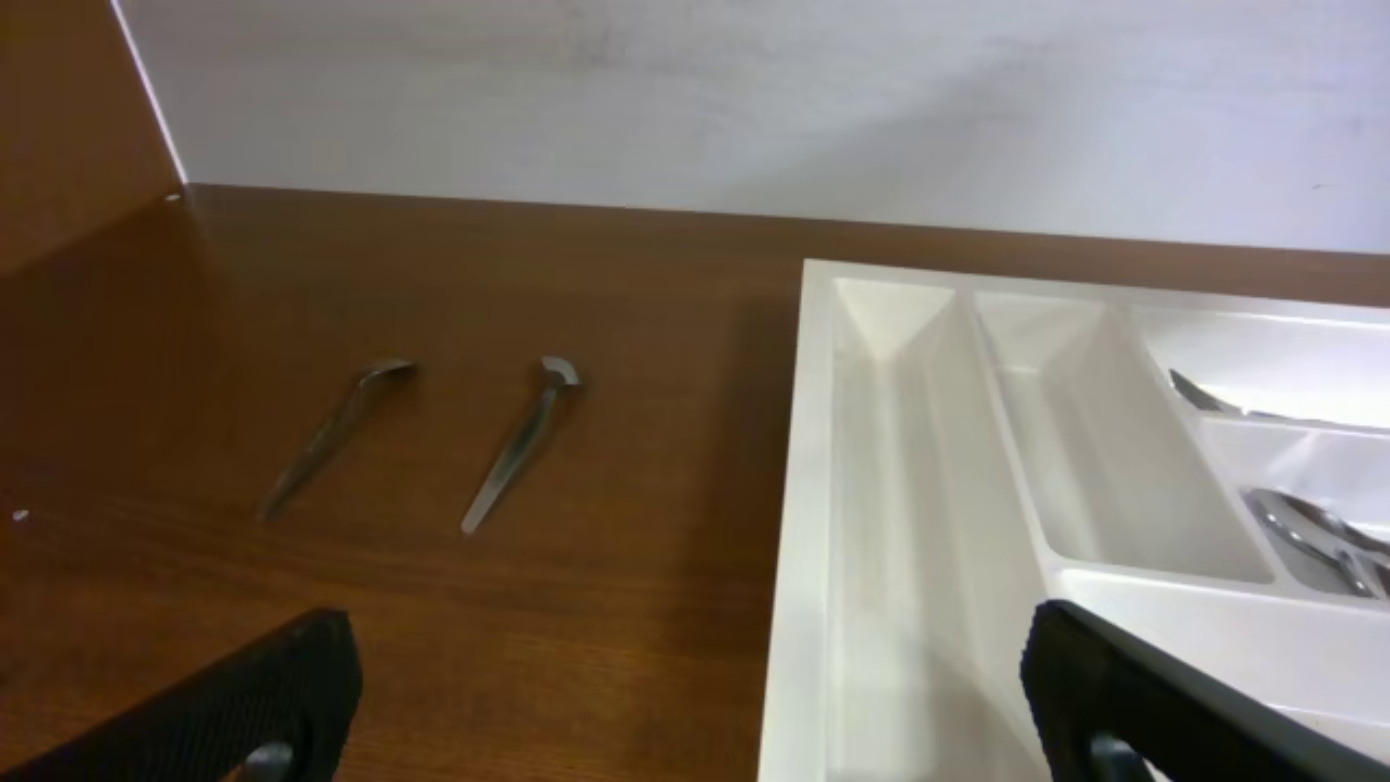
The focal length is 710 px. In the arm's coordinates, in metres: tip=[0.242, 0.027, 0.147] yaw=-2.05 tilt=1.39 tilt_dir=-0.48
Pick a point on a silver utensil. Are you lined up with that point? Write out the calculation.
Silver utensil: pixel (394, 368)
Spot straight below the gripper: below the image
Offset right in the image ~ -0.178 m
Offset up in the image ~ 0.288 m
Image right, in the arm's axes = (cos(yaw), sin(yaw)) = (cos(-2.05), sin(-2.05)) = (-0.461, -0.887)
Image up, in the arm's axes = (-sin(yaw), cos(yaw)) = (0.887, -0.461)
Move = offset right * image right + offset up * image up = -0.178 * (-0.461, -0.887) + 0.288 * (0.887, -0.461) = (0.338, 0.025) m
New position = tip + move = (0.242, 0.027) + (0.338, 0.025) = (0.580, 0.052) m
Length of the move = sqrt(0.338**2 + 0.025**2) = 0.339 m
Lined up (within 0.02 m)? 0.339 >= 0.02, so no
